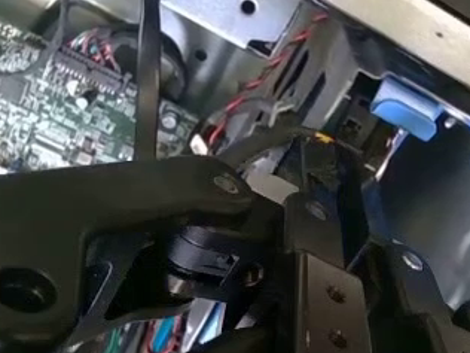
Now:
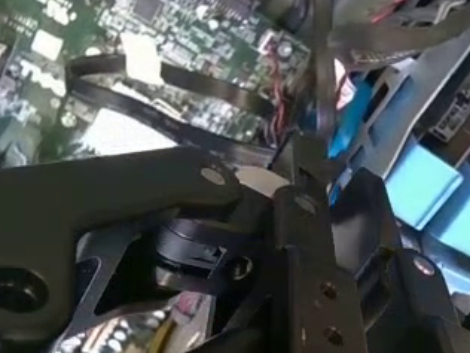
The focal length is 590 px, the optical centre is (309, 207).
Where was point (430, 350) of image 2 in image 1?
on the gripper
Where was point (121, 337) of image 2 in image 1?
out of view
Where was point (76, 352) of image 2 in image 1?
out of view
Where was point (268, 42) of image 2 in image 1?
hidden
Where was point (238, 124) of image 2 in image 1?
hidden
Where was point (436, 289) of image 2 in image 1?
on the gripper
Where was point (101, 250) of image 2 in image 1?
on the gripper
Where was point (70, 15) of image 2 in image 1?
out of view
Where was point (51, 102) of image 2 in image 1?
out of view
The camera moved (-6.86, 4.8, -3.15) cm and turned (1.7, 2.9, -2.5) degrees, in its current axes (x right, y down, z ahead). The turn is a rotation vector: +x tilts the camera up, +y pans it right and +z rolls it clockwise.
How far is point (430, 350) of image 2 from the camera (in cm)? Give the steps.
Same point in image 1: it moves with the camera, so can't triangulate
Depth: about 9.4 cm
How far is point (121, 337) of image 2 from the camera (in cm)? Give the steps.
Same point in image 1: out of view, so can't triangulate
Depth: about 39.2 cm
